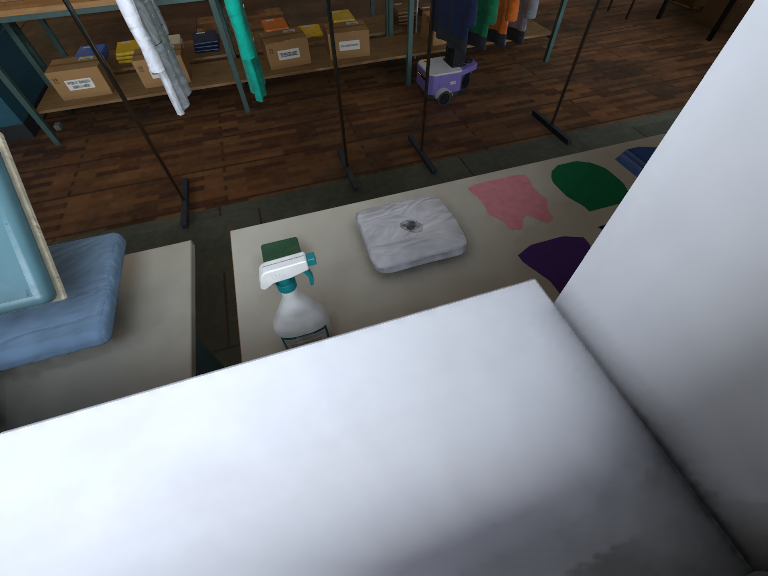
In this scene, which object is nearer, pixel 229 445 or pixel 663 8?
pixel 229 445

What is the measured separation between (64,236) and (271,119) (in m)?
1.736

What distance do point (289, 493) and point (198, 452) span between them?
0.089 metres

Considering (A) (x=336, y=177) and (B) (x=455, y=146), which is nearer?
(A) (x=336, y=177)

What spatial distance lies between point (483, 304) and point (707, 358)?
7.33 inches

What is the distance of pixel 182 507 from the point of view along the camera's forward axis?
0.909ft

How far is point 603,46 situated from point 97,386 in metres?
5.167

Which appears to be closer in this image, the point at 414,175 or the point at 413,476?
the point at 413,476

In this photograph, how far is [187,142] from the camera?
2.830 meters

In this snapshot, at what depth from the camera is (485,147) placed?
2.719 m

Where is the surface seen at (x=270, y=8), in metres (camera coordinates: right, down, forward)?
(-1.543, -3.799, 4.776)

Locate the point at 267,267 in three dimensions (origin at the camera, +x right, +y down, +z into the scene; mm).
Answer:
(-183, -32, 552)

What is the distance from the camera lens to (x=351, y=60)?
3123mm

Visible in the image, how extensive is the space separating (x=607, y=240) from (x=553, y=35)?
421.0cm

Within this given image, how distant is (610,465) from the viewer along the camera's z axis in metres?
0.290

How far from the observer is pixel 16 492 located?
28.5 cm

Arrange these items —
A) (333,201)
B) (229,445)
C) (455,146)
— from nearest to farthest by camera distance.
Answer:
1. (229,445)
2. (333,201)
3. (455,146)

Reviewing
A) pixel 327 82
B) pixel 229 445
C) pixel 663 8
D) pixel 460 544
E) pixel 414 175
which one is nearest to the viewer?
pixel 460 544

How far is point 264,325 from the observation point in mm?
799

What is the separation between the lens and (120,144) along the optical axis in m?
2.828

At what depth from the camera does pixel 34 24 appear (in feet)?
14.927

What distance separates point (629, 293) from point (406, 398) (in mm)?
210

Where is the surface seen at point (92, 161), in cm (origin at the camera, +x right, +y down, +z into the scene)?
(-223.4, -96.9, 269.3)
